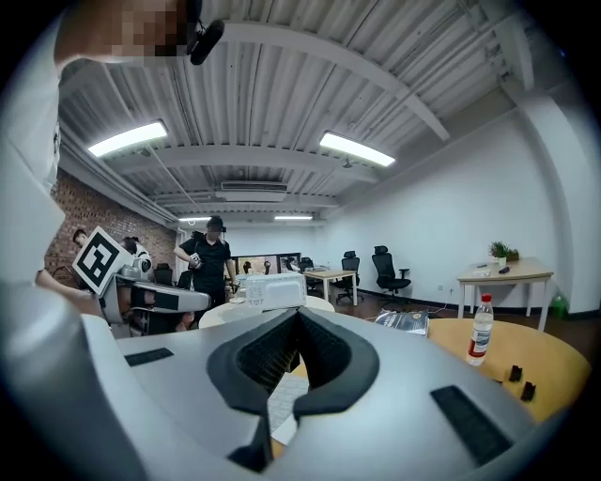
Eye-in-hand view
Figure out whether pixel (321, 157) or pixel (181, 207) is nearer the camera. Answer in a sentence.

In the comparison between pixel (181, 207) and pixel (321, 157), the closer to the camera is pixel (321, 157).

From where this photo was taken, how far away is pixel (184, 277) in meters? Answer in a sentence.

The distance between the lens and pixel (184, 277) is 2.54 m.

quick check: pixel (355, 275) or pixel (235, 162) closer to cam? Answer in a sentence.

Comparing how far pixel (355, 275) and pixel (235, 162) are from the camera, the nearer is pixel (235, 162).

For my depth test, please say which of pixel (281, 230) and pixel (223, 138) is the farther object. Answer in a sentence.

Measured from the camera, the farther of pixel (281, 230) and pixel (223, 138) is pixel (281, 230).

